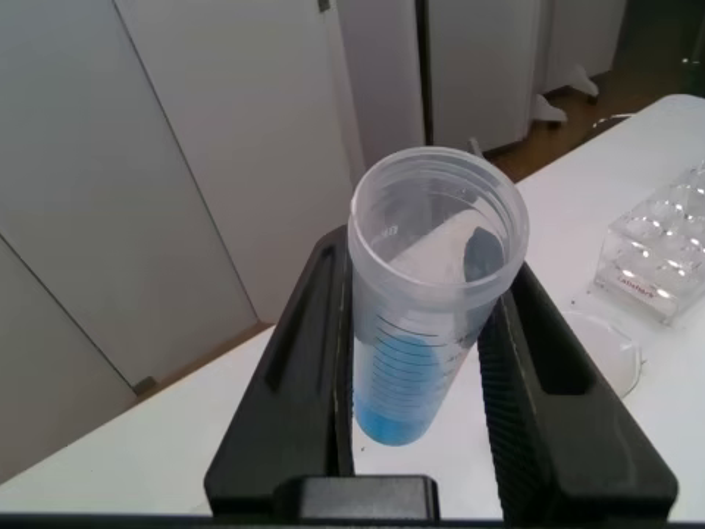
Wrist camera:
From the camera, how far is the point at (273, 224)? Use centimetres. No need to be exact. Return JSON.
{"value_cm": 119}
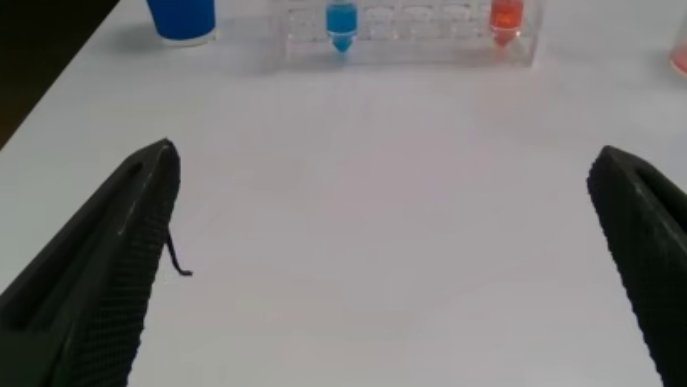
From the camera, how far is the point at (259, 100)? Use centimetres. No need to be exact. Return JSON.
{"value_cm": 46}
